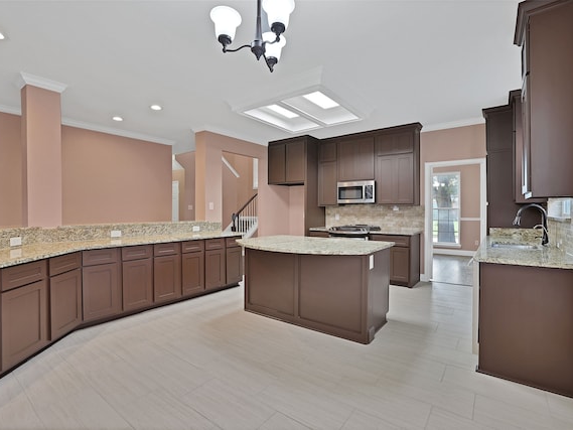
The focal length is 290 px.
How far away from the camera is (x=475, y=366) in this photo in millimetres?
2264

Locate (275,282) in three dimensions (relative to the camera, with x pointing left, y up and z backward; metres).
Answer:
(0.12, -0.77, -3.32)

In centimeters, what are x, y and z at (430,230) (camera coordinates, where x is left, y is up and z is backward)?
(-252, -26, -503)

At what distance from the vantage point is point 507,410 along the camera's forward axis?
1763mm

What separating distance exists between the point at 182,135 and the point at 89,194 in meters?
1.96

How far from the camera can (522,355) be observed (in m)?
2.01

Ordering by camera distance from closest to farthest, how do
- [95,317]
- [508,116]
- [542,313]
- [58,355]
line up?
[542,313], [58,355], [95,317], [508,116]

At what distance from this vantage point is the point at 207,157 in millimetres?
5013

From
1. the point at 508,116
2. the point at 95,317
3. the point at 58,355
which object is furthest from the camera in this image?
the point at 508,116

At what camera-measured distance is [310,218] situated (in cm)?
577

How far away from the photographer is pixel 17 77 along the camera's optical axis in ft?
10.5

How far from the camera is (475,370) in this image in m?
2.20

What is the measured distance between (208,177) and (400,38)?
3505 millimetres

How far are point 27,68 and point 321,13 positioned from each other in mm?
3034

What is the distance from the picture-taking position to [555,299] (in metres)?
1.90

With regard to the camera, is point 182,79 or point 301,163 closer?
point 182,79

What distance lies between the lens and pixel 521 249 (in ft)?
8.90

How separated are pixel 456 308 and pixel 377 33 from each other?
3270 mm

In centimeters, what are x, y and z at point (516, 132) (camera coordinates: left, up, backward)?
(-270, 97, -337)

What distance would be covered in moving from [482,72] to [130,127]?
532 centimetres

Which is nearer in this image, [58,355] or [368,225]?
[58,355]

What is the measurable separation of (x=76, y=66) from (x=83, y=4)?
3.73ft

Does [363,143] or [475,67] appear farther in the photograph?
[363,143]
